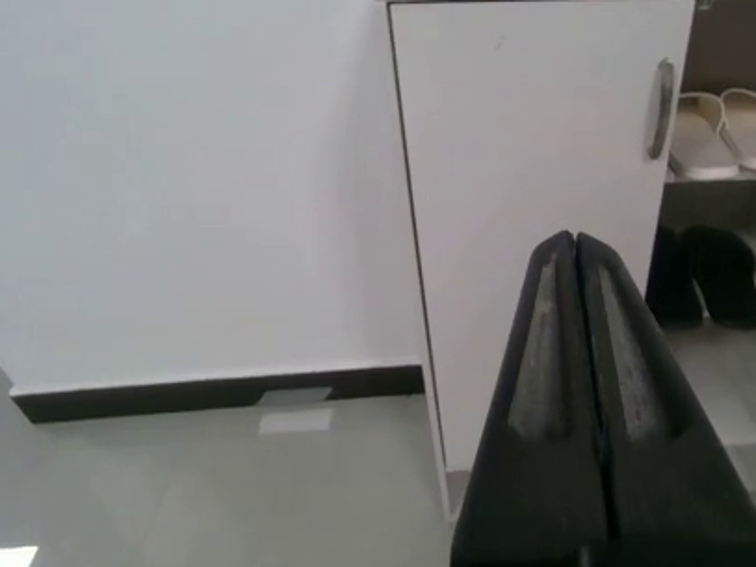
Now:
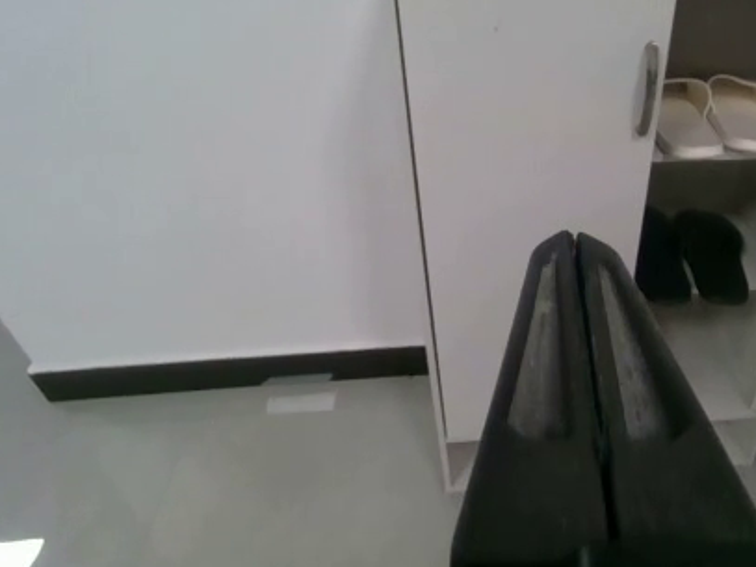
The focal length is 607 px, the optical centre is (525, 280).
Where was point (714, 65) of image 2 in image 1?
[725, 78]
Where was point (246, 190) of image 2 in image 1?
[235, 207]
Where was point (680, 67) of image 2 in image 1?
[693, 81]
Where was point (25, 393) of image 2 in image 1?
[8, 416]
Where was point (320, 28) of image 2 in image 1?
[312, 39]
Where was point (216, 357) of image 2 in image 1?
[206, 377]
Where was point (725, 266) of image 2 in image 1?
[738, 290]
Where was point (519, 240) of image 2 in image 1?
[522, 266]
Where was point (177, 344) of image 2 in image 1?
[166, 364]
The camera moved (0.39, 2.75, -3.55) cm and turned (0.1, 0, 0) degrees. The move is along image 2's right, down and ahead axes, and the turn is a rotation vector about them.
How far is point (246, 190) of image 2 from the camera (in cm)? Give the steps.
Same point in image 1: (235, 207)
Lens distortion: small
With the camera's turn undone = (235, 207) rotated by (-0.1, 0, 0) degrees = (235, 208)
Disparity in y = 208 − 190 = 18 px
Pixels from centre = 208 − 280 = -72 px
Depth = (focal length × move down − pixels from centre × move ahead) ÷ disparity = (607 × 2.75 − (-72) × (-3.55)) ÷ 18 = (1669.25 − 255.6) ÷ 18 = 1413.65 ÷ 18 = 78.5 cm
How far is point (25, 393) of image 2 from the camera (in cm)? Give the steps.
Same point in image 1: (8, 416)
Lens distortion: too large to triangulate
Depth by eye ≈ 98.2 cm
